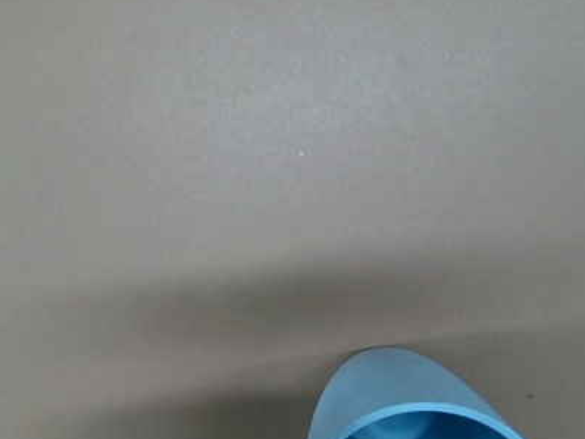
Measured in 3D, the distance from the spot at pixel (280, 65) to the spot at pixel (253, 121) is 26 mm.
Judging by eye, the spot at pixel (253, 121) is 255 mm from the camera.
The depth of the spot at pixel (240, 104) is 255 mm.
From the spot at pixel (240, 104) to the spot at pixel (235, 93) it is 5 mm.
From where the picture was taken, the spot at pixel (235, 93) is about 254 mm away.
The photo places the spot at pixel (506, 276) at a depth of 259 mm.
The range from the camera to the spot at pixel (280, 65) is 253 mm.
